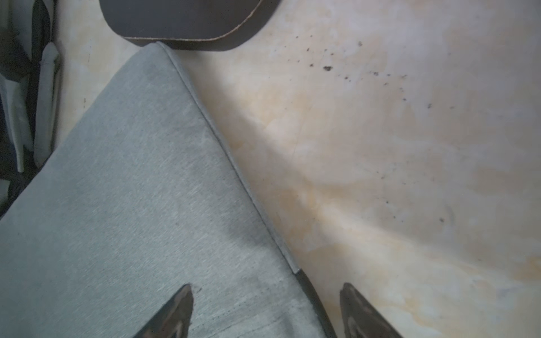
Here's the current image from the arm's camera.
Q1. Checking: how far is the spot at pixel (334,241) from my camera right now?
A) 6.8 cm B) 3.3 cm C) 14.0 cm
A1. C

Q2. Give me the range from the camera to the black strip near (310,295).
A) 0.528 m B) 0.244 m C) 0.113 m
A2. C

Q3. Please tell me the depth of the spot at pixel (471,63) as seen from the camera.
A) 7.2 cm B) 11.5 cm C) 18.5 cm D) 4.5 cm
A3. B

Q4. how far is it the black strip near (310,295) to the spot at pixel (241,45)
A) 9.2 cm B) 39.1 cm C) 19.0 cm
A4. C

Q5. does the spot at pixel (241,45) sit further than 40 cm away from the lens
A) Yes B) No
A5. B

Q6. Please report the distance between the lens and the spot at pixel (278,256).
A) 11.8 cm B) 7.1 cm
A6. A

